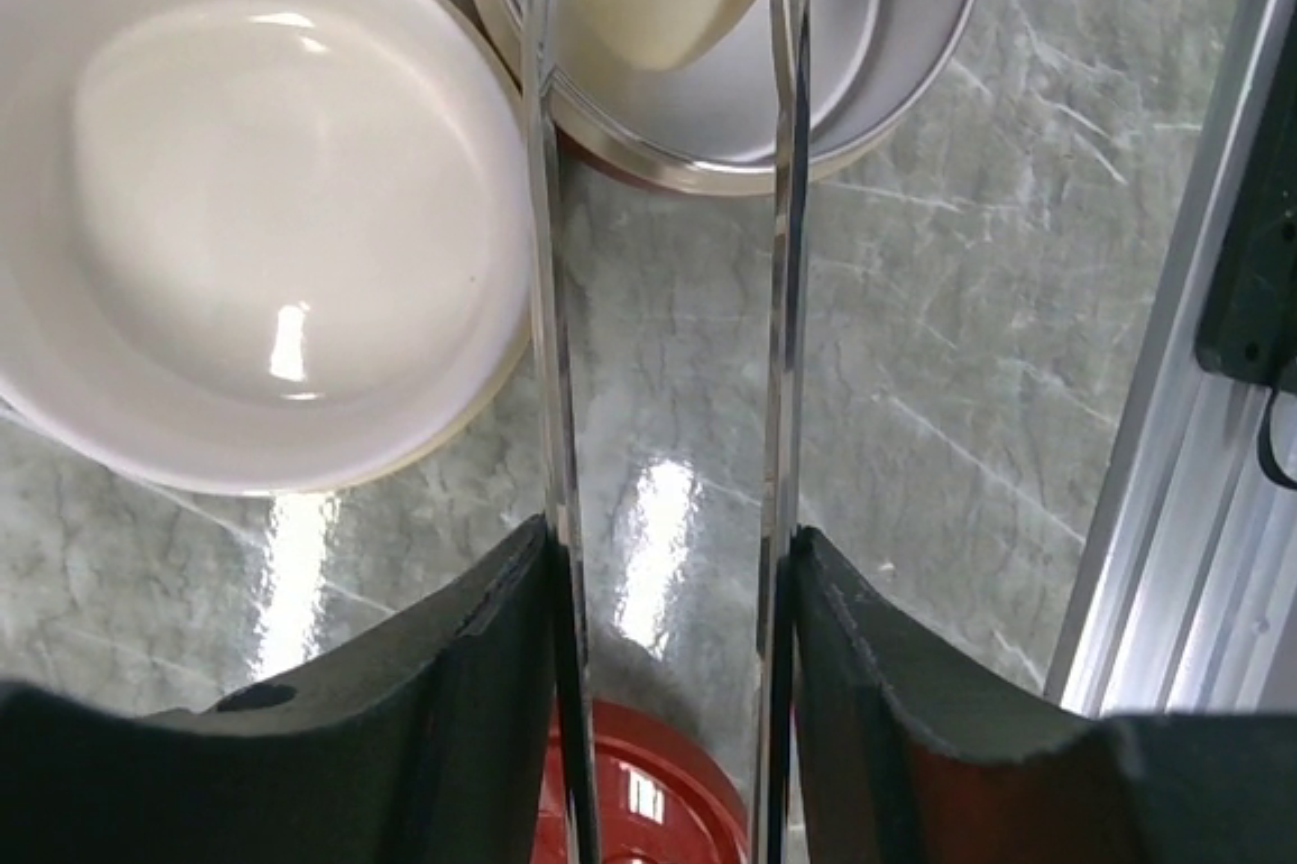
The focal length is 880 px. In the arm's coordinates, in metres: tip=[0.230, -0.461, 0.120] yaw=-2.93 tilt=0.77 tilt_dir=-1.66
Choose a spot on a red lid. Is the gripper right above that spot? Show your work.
Red lid: pixel (676, 840)
Where the gripper would land: (598, 443)
Error right in the image ~ 0.017 m
Error up in the image ~ -0.111 m
Image right, in the arm's axes = (cos(yaw), sin(yaw)) = (cos(-2.93), sin(-2.93)) = (-0.978, -0.210)
Image up, in the arm's axes = (-sin(yaw), cos(yaw)) = (0.210, -0.978)
Move = error right * image right + error up * image up = 0.017 * (-0.978, -0.210) + (-0.111) * (0.210, -0.978) = (-0.040, 0.105) m
Target = tip + move = (0.230, -0.461) + (-0.040, 0.105) = (0.190, -0.356) m
Length of the move = sqrt((-0.040)**2 + 0.105**2) = 0.112 m
Lined up (within 0.02 m)? 0.112 >= 0.02, so no
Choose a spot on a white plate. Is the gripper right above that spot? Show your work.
White plate: pixel (265, 234)
Where the gripper would land: (598, 443)
Error right in the image ~ -0.079 m
Error up in the image ~ 0.055 m
Image right, in the arm's axes = (cos(yaw), sin(yaw)) = (cos(-2.93), sin(-2.93)) = (-0.978, -0.210)
Image up, in the arm's axes = (-sin(yaw), cos(yaw)) = (0.210, -0.978)
Move = error right * image right + error up * image up = -0.079 * (-0.978, -0.210) + 0.055 * (0.210, -0.978) = (0.089, -0.037) m
Target = tip + move = (0.230, -0.461) + (0.089, -0.037) = (0.319, -0.498) m
Length of the move = sqrt(0.089**2 + (-0.037)**2) = 0.096 m
Lined up (within 0.02 m)? 0.096 >= 0.02, so no
